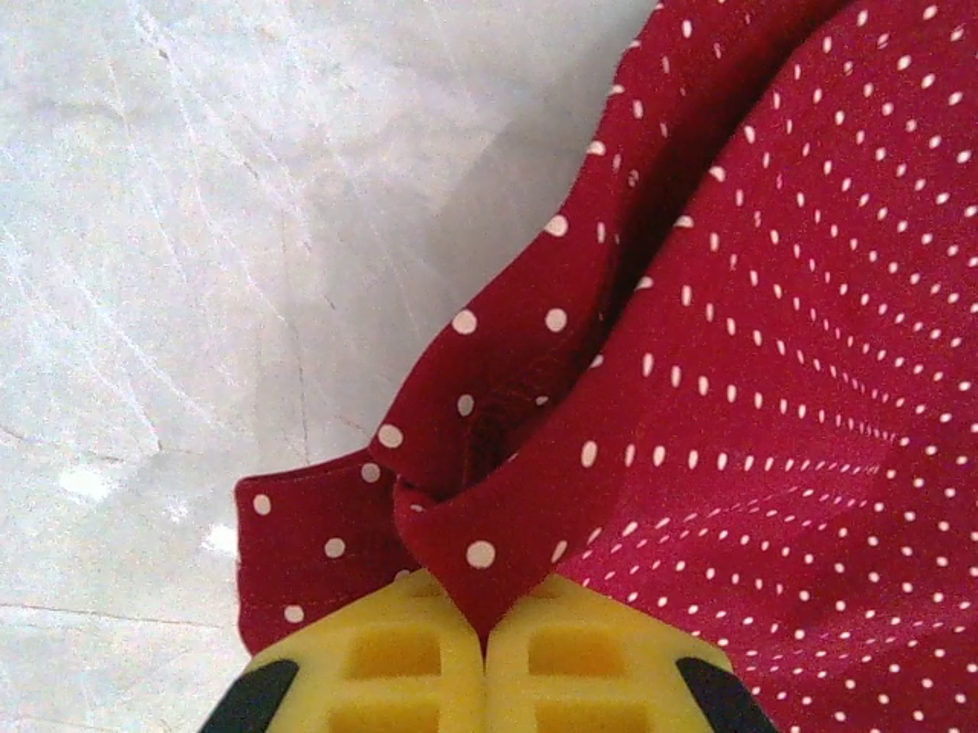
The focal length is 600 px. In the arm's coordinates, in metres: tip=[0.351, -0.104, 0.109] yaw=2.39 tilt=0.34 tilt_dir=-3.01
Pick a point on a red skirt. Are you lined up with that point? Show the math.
Red skirt: pixel (734, 382)
Spot straight below the gripper: (416, 433)
Gap right in the image ≈ 0.078 m
Gap up in the image ≈ 0.019 m
Image right, in the arm's axes = (cos(yaw), sin(yaw)) = (cos(2.39), sin(2.39)) = (-0.731, 0.683)
Image up, in the arm's axes = (-sin(yaw), cos(yaw)) = (-0.683, -0.731)
Move = gap right × image right + gap up × image up = 0.078 × (-0.731, 0.683) + 0.019 × (-0.683, -0.731) = (-0.070, 0.039) m
Target = tip + move = (0.351, -0.104) + (-0.070, 0.039) = (0.281, -0.065) m
Length of the move = √((-0.070)² + 0.039²) = 0.080 m
Lined up (within 0.02 m)? 0.080 ≥ 0.02, so no
